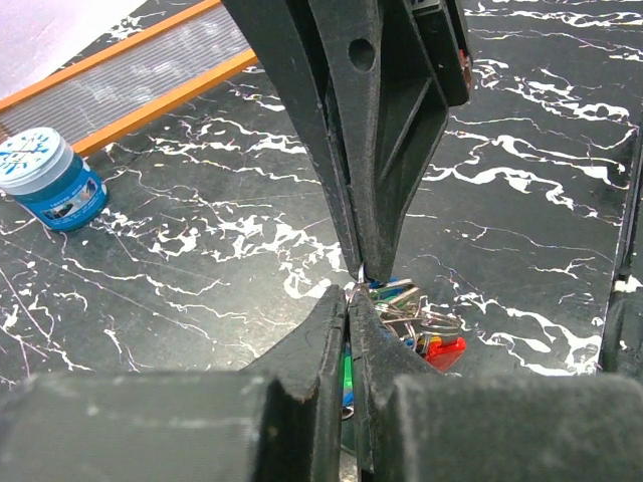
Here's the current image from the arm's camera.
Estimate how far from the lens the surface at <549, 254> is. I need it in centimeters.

29.9 centimeters

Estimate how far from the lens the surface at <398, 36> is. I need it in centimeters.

14.4 centimeters

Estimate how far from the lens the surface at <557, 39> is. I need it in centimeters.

44.5 centimeters

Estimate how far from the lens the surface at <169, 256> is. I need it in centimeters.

37.1 centimeters

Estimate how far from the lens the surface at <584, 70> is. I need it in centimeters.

40.7 centimeters

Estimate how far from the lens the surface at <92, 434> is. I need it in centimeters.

3.1 centimeters

